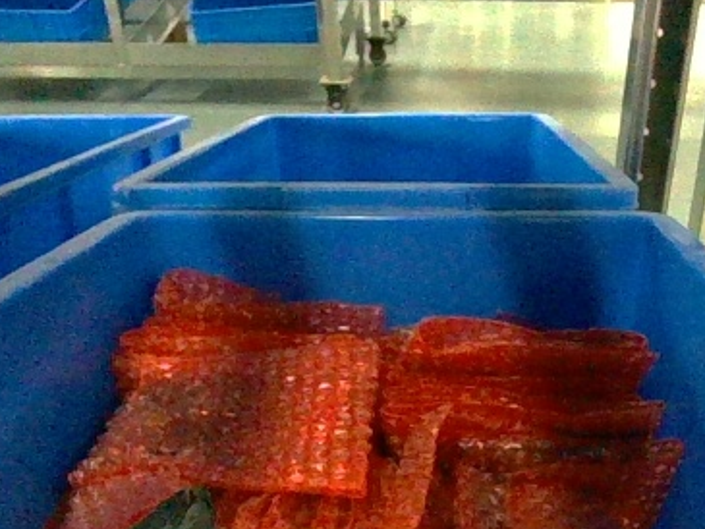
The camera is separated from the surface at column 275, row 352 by 0.433 metres.
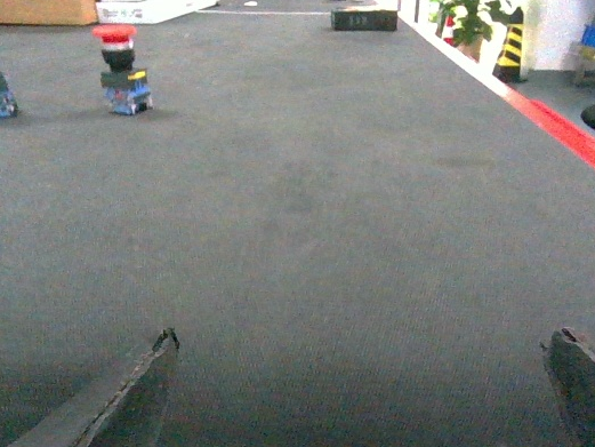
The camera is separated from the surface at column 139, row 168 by 0.353 metres.
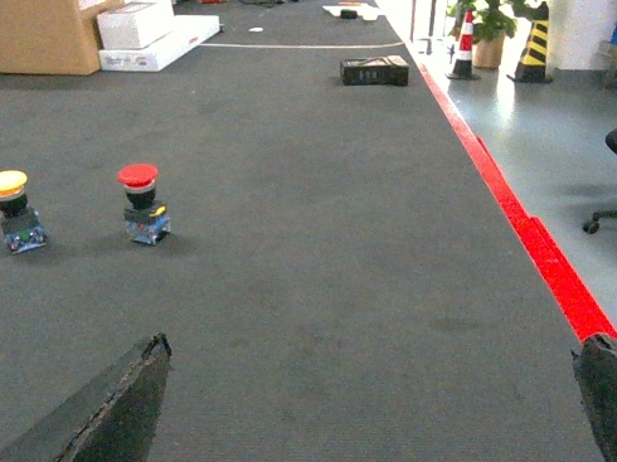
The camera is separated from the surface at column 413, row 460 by 0.322 metres.
